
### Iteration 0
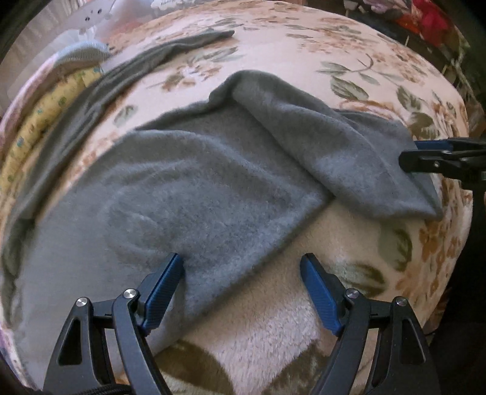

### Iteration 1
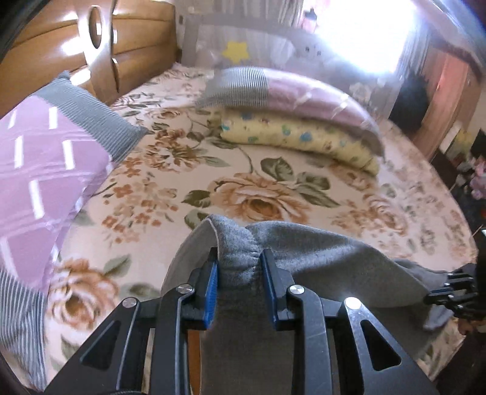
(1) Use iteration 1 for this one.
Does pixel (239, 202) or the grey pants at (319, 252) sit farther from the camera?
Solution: Pixel (239, 202).
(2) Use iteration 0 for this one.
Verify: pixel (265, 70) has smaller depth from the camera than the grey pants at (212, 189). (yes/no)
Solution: No.

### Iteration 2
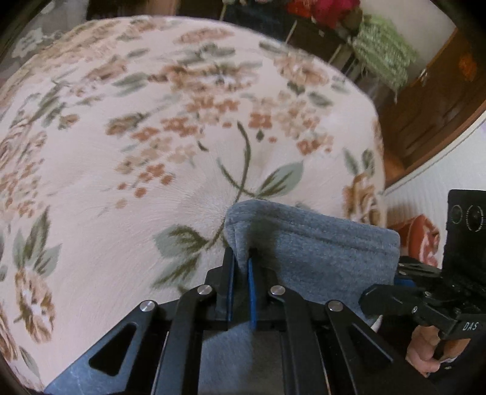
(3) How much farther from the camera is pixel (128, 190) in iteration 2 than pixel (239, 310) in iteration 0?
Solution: 2.7in.
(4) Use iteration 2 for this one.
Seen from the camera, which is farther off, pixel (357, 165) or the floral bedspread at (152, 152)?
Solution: Pixel (357, 165).
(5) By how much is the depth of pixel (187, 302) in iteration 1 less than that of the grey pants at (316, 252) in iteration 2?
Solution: 1.4in.
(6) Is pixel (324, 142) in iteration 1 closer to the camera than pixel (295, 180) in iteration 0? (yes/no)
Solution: No.
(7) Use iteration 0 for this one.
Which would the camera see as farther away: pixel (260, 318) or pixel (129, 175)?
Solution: Pixel (129, 175).
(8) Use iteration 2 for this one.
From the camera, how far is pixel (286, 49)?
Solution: 15.0in.
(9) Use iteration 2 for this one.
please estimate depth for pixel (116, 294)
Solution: 5.1in.
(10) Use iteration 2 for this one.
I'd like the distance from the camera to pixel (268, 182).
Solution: 8.1in.
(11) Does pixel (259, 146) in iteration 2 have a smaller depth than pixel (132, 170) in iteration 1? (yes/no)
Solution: Yes.
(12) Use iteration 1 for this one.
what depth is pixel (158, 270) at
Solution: 9.1in.
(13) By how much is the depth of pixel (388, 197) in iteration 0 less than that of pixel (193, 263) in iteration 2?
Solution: 2.9in.
